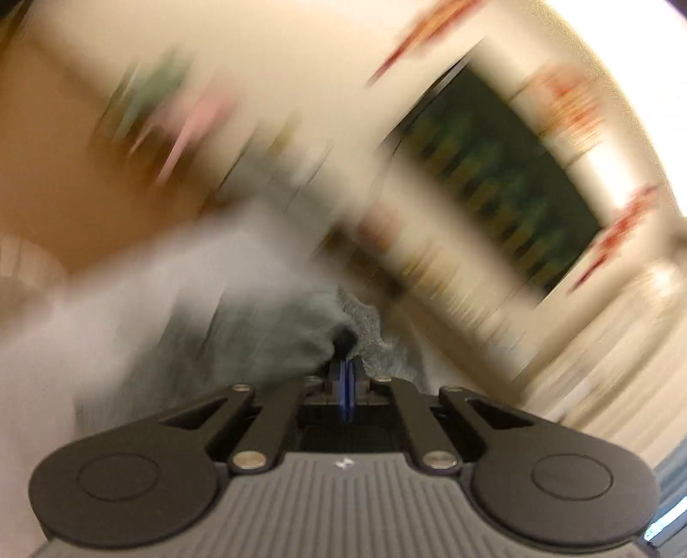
the spot at pixel (578, 88) vs the spot at pixel (186, 299) depth delta - 102 cm
the spot at pixel (502, 343) depth (from camera) - 199 cm
range to the spot at pixel (459, 323) - 170 cm
est. distance the spot at pixel (287, 79) to the spot at pixel (459, 323) - 170 cm
3D dist the spot at pixel (186, 299) to the spot at pixel (502, 343) - 210 cm
estimated depth of the spot at pixel (287, 79) - 153 cm
